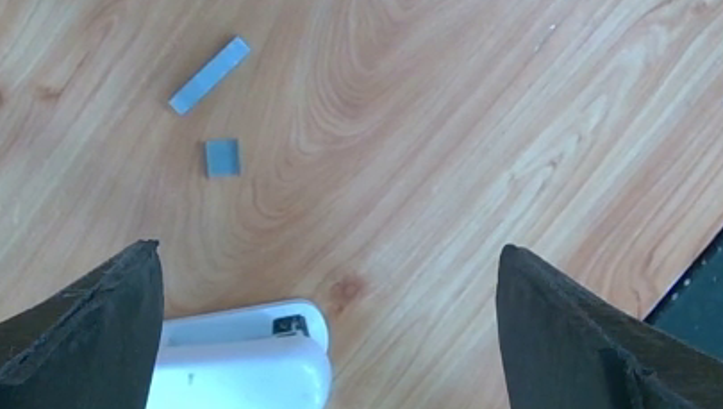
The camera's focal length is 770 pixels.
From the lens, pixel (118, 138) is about thirty centimetres away.
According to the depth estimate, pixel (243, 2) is twenty-nine centimetres from the camera.
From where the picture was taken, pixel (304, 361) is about twenty-seven centimetres away.
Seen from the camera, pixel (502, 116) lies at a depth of thirty-two centimetres.
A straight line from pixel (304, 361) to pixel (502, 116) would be thirteen centimetres long.
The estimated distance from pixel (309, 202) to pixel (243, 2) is eight centimetres.
